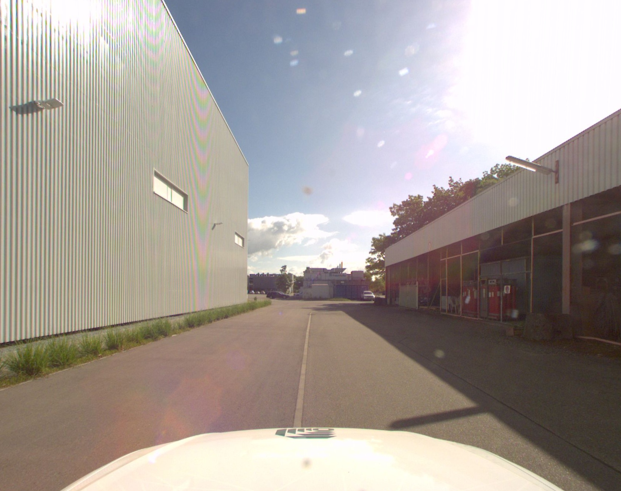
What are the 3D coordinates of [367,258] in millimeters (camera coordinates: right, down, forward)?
(7381, 1794, 47585)

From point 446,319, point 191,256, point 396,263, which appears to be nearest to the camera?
point 446,319

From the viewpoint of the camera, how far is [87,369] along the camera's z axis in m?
6.19

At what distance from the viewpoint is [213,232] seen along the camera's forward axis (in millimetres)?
25115

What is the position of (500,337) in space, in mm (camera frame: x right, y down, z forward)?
(5684, 2731, 10680)

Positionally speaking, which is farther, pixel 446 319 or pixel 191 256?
pixel 191 256

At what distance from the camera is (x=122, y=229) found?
13.1 metres

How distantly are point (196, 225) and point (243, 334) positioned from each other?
37.0ft

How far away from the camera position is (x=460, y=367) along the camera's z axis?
6.69 metres

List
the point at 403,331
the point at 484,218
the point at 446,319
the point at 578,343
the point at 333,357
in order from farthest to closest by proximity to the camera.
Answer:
the point at 446,319
the point at 484,218
the point at 403,331
the point at 578,343
the point at 333,357

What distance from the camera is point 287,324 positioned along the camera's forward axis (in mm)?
16575

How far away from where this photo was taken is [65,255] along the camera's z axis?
32.7ft

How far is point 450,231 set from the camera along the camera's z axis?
1972 centimetres

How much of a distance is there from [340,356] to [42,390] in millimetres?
5727

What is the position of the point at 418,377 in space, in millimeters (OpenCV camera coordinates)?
(1843, 2238, 5984)

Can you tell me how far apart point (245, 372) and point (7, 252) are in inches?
247

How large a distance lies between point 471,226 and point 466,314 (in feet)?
14.6

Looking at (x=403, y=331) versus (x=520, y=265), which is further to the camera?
(x=520, y=265)

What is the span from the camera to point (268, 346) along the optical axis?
9.57 m

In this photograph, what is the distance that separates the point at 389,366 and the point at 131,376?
4.79m

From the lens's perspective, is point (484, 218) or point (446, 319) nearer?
point (484, 218)

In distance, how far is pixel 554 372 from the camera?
243 inches

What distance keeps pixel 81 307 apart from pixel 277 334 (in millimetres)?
6176
